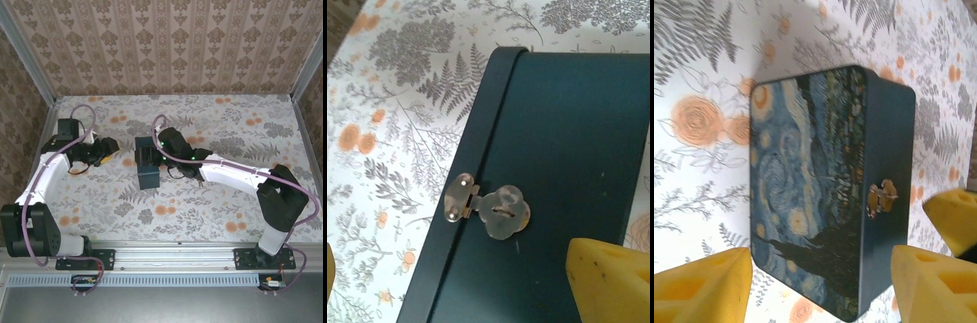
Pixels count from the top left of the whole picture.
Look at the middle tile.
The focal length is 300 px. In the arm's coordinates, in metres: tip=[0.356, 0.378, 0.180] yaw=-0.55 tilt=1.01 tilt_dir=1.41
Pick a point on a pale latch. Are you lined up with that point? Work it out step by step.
Pale latch: at (492, 212)
Spot straight below the gripper: (494, 260)
Gap right in the image ≈ 0.002 m
Gap up in the image ≈ 0.019 m
Image right, in the arm's axes = (cos(yaw), sin(yaw)) = (cos(-0.55), sin(-0.55)) = (0.853, -0.523)
Image up, in the arm's axes = (-sin(yaw), cos(yaw)) = (0.523, 0.853)
Move = gap right * image right + gap up * image up = 0.002 * (0.853, -0.523) + 0.019 * (0.523, 0.853) = (0.012, 0.015) m
New position = tip + move = (0.356, 0.378) + (0.012, 0.015) = (0.368, 0.393) m
Length of the move = sqrt(0.012^2 + 0.015^2) = 0.019 m
Lined up (within 0.02 m)? 0.019 < 0.02, so yes
